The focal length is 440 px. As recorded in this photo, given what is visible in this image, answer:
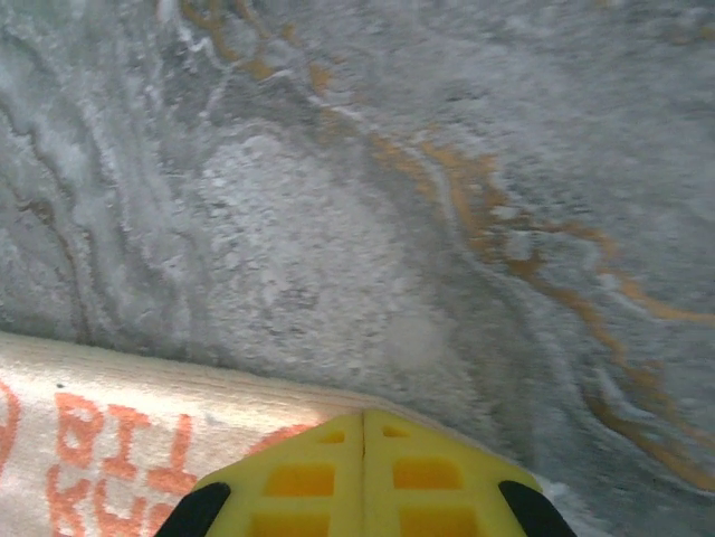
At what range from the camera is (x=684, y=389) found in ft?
0.251

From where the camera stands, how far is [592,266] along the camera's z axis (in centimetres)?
8.0

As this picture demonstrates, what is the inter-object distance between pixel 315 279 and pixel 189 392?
44 millimetres

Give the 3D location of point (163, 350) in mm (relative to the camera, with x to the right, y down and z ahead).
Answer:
(-52, 22, 115)

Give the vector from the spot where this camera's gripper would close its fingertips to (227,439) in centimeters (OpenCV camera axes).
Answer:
(-3.3, 0.6, 1.3)

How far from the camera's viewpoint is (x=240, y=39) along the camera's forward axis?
3.94 inches

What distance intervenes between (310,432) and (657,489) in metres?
0.065

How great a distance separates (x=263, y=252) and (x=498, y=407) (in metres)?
0.062

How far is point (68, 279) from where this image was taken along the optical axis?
124 mm

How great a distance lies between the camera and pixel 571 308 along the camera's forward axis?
0.082m

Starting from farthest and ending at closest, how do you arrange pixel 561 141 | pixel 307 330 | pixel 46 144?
1. pixel 46 144
2. pixel 307 330
3. pixel 561 141

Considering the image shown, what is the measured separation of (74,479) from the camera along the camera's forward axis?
0.406 ft

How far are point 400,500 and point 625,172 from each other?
0.067m

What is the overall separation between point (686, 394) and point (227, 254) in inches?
3.86

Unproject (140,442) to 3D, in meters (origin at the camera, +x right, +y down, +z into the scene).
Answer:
(-0.058, 0.046, 0.115)

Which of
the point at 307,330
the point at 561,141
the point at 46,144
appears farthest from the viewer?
the point at 46,144

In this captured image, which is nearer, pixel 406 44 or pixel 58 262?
pixel 406 44

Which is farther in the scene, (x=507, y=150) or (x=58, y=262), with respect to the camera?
(x=58, y=262)

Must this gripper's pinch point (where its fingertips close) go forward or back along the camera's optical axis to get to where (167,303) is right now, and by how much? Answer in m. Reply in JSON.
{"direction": "forward", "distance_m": 0.020}

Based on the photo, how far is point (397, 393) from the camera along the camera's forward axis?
0.094 m

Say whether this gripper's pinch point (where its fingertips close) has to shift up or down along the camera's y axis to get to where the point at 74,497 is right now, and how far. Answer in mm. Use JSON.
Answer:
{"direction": "down", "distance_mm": 30}

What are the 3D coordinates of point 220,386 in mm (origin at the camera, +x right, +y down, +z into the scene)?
(-34, 29, 107)

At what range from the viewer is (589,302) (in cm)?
8.1

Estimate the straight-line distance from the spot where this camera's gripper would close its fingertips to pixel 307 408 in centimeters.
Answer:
1.4

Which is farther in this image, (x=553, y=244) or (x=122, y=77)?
(x=122, y=77)

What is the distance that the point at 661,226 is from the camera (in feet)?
0.249

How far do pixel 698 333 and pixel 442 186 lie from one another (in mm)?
52
